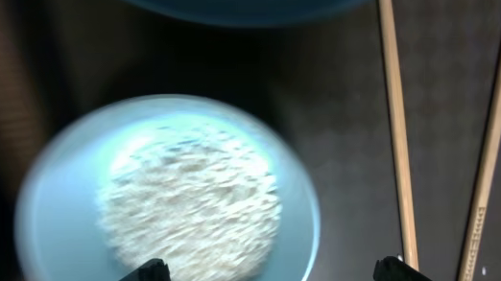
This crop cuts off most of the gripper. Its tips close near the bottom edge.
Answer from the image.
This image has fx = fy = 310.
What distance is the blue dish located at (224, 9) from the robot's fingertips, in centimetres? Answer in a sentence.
The blue dish located at (224, 9) lies roughly 10.3cm from the fingertips.
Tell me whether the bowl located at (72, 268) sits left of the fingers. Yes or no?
yes
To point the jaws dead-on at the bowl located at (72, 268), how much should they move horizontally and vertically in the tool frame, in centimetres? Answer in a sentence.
The alignment correction needed for the bowl located at (72, 268) in the tool frame is 8.9cm left and 3.1cm down.
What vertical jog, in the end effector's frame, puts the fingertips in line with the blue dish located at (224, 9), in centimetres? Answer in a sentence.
The TCP, moving up or down in the gripper frame to center on the blue dish located at (224, 9), needs to go 7.4cm up.
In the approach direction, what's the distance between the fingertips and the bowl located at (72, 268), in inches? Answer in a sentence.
In the pointing direction, the distance still to close between the jaws and the bowl located at (72, 268) is 1.3in.
